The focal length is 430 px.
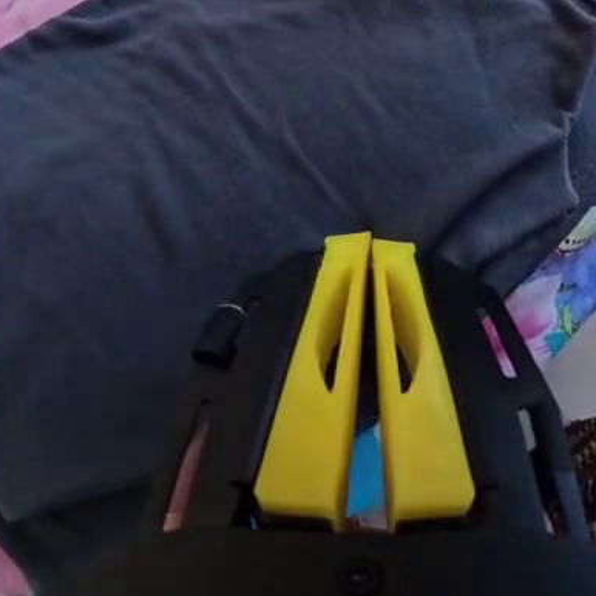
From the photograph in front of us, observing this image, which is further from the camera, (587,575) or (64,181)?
(64,181)

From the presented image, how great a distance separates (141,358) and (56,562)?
0.108 m

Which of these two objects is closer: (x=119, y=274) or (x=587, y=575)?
(x=587, y=575)

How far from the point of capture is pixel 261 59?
0.638ft

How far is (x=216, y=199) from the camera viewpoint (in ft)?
0.585

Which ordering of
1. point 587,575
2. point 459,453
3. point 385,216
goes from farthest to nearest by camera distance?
point 385,216
point 459,453
point 587,575

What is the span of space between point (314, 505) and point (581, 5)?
0.971ft

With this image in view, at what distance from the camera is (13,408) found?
0.169 meters

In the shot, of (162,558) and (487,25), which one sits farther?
(487,25)

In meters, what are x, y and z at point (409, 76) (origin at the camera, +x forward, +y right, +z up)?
(0.183, 0.051, 0.105)

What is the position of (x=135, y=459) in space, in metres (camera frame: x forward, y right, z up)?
(0.168, -0.067, -0.066)

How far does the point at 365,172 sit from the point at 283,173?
0.114ft

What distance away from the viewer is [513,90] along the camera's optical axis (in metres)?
0.178

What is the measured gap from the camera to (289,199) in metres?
0.176

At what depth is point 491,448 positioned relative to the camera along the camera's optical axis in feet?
0.219

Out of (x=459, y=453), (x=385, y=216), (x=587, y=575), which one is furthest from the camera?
(x=385, y=216)

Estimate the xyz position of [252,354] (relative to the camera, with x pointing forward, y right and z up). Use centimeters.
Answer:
(8.8, -0.9, -1.1)

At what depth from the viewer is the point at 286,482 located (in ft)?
0.224

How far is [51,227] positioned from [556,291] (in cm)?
26.0

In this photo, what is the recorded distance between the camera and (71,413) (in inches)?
6.66

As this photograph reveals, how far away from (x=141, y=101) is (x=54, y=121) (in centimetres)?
4.9

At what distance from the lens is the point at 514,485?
2.41 inches

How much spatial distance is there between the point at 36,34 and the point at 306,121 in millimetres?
183
